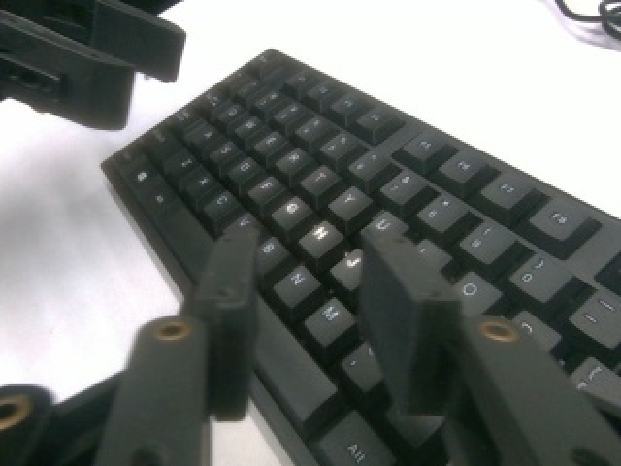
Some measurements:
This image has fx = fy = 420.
what is distance of the surface at column 530, row 115 to the camera
[A] 0.066 m
[B] 0.118 m
[C] 0.209 m
[D] 0.037 m
[C]
what depth is the keyboard seen at column 443, row 195 at
[A] 0.303 m
[B] 0.568 m
[C] 0.161 m
[C]
What's the range from the camera to the surface at column 167, row 123?
[A] 0.234 m
[B] 0.150 m
[C] 0.363 m
[A]
Please estimate how far the surface at column 72, row 439 lies from the surface at column 167, row 123.
[A] 0.206 m
[B] 0.046 m
[C] 0.021 m
[D] 0.097 m
[A]
